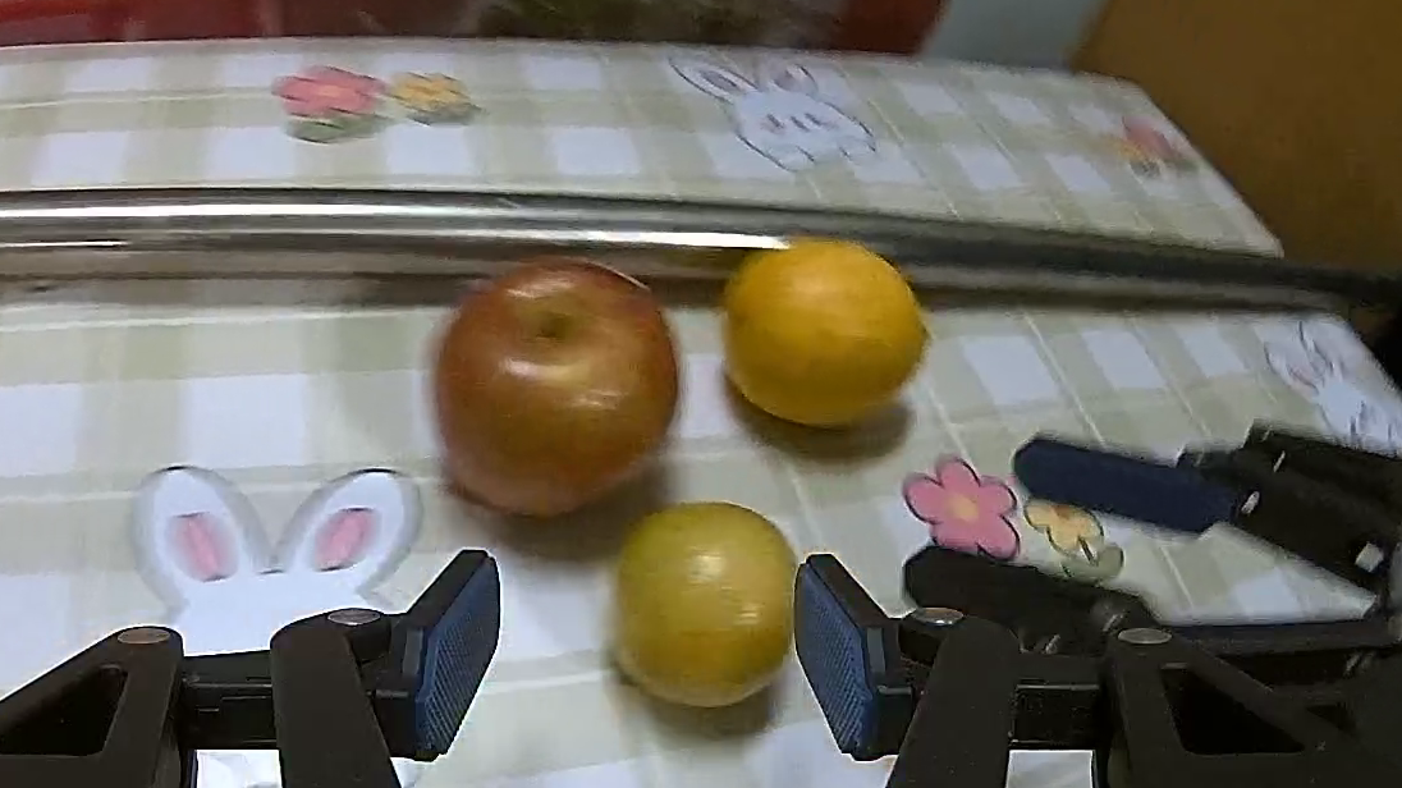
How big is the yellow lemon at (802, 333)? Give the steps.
Physical size ≈ 6.1 cm
Opposite edges: (724, 333), (926, 333)
Size in the image = 926 - 724 = 202 px
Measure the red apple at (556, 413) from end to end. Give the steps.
Physical size ≈ 6.3 cm
Opposite edges: (556, 260), (556, 514)
Size in the image = 514 - 260 = 254 px
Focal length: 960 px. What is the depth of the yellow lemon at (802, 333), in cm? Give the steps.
Depth = focal length * physical size / size in the image = 960 * 6.1 / 202 = 29.0 cm
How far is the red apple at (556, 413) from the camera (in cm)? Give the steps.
Depth = focal length * physical size / size in the image = 960 * 6.3 / 254 = 23.8 cm
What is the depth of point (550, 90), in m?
0.397
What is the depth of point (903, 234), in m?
0.335
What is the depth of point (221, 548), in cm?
22.2
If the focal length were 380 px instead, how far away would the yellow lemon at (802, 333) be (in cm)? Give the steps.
Depth = focal length * physical size / size in the image = 380 * 6.1 / 202 = 11.5 cm
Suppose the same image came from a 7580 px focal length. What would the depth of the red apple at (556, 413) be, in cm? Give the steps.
Depth = focal length * physical size / size in the image = 7580 * 6.3 / 254 = 188.0 cm
